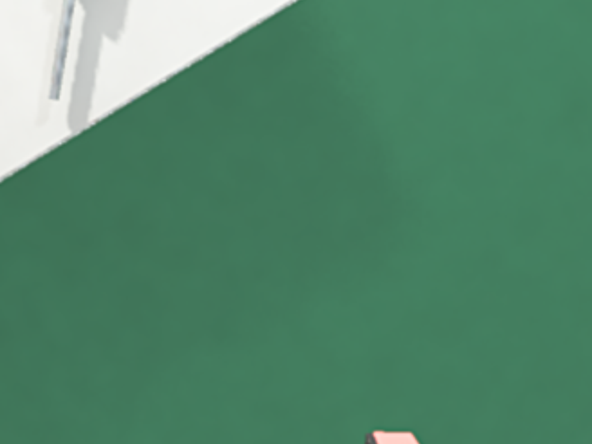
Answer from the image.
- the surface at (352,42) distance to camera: 1.062 m.
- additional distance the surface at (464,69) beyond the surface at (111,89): 0.730 m.
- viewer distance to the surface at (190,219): 1.065 m.
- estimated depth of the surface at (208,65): 1.015 m.
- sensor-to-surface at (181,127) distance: 1.027 m.
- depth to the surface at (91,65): 0.381 m.
